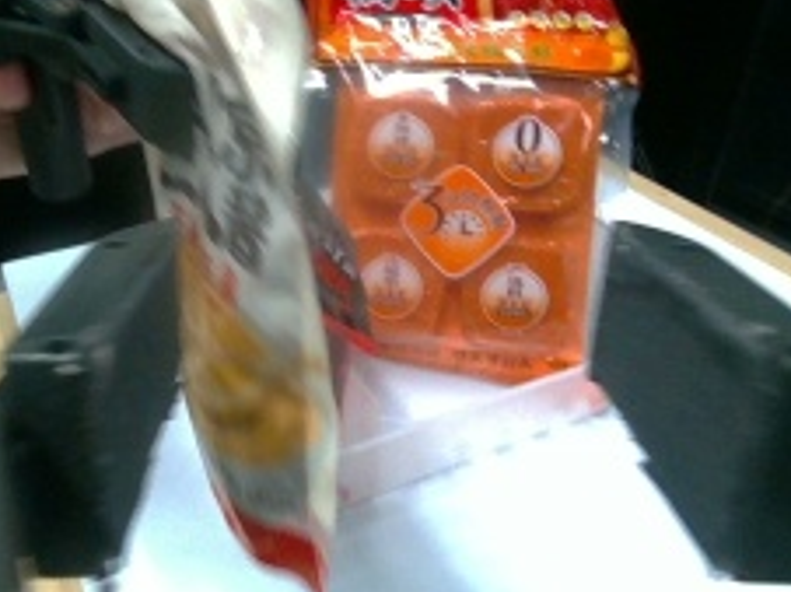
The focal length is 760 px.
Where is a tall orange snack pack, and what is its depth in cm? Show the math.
Position in the image: (470, 40)
Edge pixels: (330, 147), (628, 147)
Apparent size = 628 - 330 = 298 px
Physical size ~ 16.3 cm
Depth = focal length * physical size / apparent size = 760 * 16.3 / 298 = 41.6 cm
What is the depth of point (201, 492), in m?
0.387
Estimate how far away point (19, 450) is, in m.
0.072
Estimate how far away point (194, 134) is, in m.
0.171
